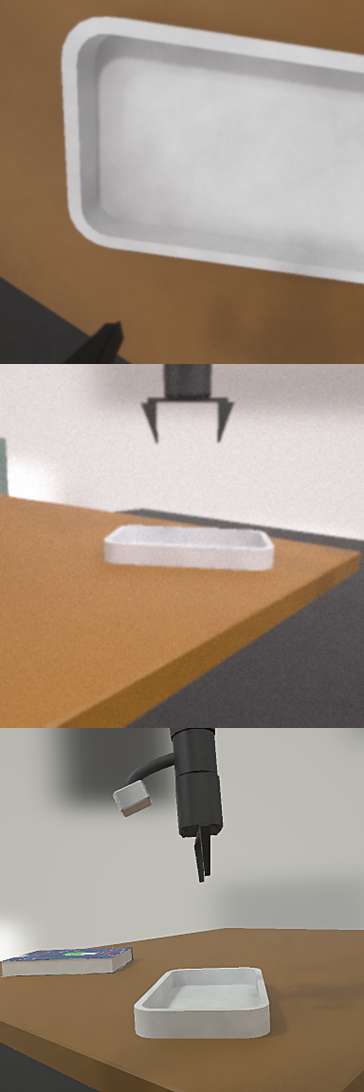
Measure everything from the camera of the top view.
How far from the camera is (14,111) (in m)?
0.262

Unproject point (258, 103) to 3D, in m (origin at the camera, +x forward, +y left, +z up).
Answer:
(0.224, -0.044, 0.045)

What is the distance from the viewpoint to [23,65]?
0.820 feet

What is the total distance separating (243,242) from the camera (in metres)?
0.250

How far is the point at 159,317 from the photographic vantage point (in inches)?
11.72

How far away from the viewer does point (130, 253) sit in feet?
0.926

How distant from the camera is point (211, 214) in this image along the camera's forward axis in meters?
0.255

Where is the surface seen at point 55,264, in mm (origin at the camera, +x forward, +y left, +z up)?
(298, 85, -58)

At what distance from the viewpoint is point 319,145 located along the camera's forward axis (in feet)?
0.735

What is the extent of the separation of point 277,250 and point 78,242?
13.6cm

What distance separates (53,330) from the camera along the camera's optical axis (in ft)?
4.577

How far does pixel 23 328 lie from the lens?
1.415m

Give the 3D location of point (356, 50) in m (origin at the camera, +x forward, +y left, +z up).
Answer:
(0.204, -0.095, 0.072)
